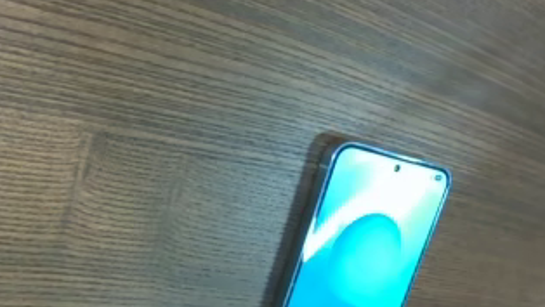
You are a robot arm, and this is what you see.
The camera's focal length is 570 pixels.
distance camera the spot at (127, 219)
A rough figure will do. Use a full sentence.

The picture puts the spot at (127, 219) at a depth of 8 in.

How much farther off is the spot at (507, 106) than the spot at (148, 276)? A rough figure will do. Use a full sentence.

Compared with the spot at (148, 276), the spot at (507, 106) is farther from the lens by 3 in.

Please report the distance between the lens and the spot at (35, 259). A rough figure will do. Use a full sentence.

The camera sees the spot at (35, 259) at a depth of 7 in.

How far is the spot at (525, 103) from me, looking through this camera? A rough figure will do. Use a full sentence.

Relative to the camera, the spot at (525, 103) sits at a depth of 12 in.

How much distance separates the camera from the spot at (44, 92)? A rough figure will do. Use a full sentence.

By my estimate, the spot at (44, 92) is 7 in from the camera.

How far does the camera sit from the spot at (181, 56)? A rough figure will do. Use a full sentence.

The camera is separated from the spot at (181, 56) by 8 in.

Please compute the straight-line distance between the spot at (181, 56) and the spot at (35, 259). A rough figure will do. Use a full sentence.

The distance separating the spot at (181, 56) and the spot at (35, 259) is roughly 3 in.

